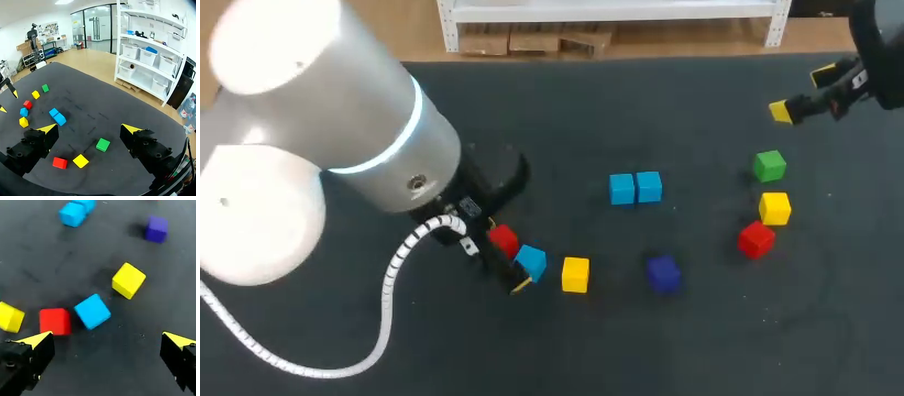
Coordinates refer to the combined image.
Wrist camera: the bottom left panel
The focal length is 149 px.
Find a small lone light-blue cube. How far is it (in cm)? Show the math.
Pixel: (92, 310)
Edges: (84, 300), (101, 323)
Apparent size = sqrt((101 - 84)^2 + (323 - 300)^2) = 29 px
True size ≈ 3.3 cm
Depth = focal length * true size / apparent size = 149 * 3.3 / 29 = 17.0 cm
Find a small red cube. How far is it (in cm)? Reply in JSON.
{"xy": [55, 320], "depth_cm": 15.9}
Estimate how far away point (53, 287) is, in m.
0.205
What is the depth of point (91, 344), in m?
0.175
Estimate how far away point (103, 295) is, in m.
0.200
